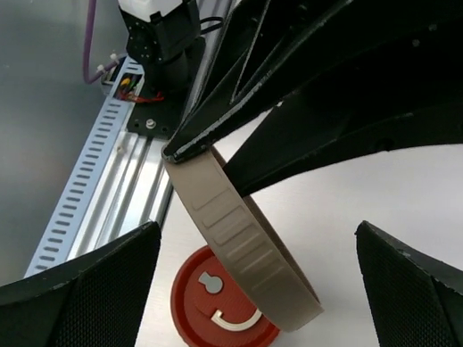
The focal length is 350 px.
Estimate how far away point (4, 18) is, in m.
0.58
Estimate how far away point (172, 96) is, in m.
0.50
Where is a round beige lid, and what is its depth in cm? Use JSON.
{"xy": [231, 221], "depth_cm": 12.9}
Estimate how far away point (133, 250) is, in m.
0.12
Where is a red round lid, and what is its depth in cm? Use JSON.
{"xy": [217, 319], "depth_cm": 32.8}
